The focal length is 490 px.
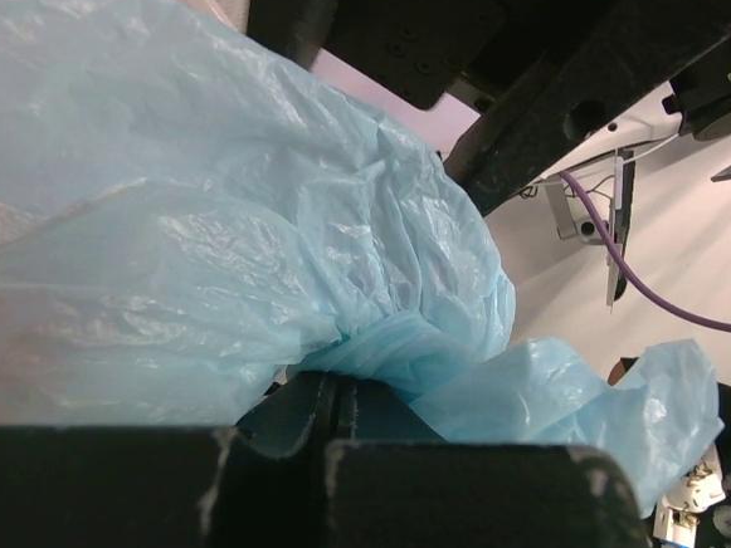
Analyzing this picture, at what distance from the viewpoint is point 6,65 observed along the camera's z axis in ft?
0.270

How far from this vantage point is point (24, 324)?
0.080 m

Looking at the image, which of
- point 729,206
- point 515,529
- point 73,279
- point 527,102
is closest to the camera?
point 515,529

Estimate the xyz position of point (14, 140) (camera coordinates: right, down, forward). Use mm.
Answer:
(-58, -22, 81)

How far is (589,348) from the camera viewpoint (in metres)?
1.423

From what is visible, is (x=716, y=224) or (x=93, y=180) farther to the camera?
(x=716, y=224)

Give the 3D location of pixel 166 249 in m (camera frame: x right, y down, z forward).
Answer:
(-0.034, -0.004, 0.085)

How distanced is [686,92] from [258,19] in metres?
0.376

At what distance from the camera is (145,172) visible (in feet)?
0.286

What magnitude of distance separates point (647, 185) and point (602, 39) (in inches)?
43.77

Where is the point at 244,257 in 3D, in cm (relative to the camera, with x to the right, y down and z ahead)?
(-2.2, -0.3, 9.0)

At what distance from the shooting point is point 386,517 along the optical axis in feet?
0.101

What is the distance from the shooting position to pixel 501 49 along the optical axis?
0.438 feet

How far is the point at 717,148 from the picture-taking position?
972 millimetres

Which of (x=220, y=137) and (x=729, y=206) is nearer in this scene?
(x=220, y=137)

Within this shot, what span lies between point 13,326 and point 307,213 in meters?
0.054

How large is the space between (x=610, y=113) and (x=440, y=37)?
0.175 feet

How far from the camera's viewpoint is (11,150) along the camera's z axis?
0.081 meters

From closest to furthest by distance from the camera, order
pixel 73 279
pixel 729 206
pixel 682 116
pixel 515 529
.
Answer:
pixel 515 529, pixel 73 279, pixel 682 116, pixel 729 206

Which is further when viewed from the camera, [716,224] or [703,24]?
[716,224]

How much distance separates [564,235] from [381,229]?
0.901m

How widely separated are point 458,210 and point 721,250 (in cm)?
131.7

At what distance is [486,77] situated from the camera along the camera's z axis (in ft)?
0.478
